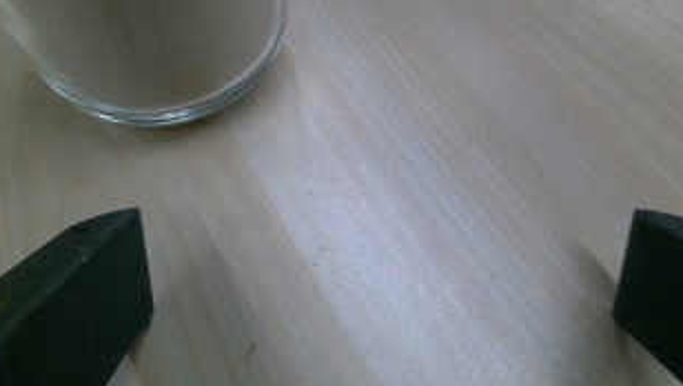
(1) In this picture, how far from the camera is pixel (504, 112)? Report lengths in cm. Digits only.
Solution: 15.3
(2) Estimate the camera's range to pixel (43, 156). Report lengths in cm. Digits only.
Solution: 14.6
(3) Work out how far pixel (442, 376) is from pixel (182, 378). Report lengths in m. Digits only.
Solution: 0.062
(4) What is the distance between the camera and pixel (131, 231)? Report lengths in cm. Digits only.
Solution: 8.8
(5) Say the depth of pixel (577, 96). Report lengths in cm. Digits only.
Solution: 15.6
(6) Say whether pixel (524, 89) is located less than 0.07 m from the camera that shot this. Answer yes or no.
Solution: no
